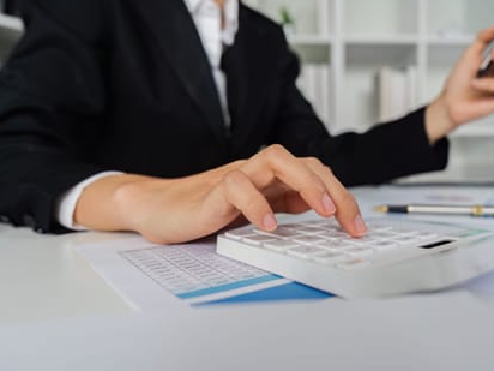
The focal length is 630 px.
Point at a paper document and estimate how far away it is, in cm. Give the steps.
Pixel: (185, 275)
Edges: (77, 249), (329, 297)
Apparent size = sqrt((329 - 77)^2 + (297 - 249)^2) = 257 px
True size: about 15.6 cm
Depth = focal length * true size / apparent size = 630 * 15.6 / 257 = 38.2 cm
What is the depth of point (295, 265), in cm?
37.5
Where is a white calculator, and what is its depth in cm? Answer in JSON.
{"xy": [383, 253], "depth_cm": 37.2}
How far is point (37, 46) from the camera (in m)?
0.682
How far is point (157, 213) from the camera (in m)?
0.470
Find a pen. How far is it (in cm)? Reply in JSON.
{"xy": [469, 210], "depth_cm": 59.4}
